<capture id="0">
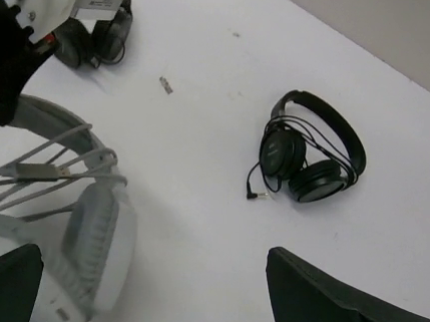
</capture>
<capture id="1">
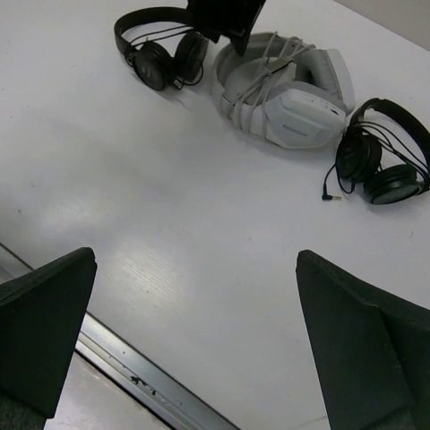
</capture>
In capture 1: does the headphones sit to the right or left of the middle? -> right
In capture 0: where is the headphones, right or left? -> left
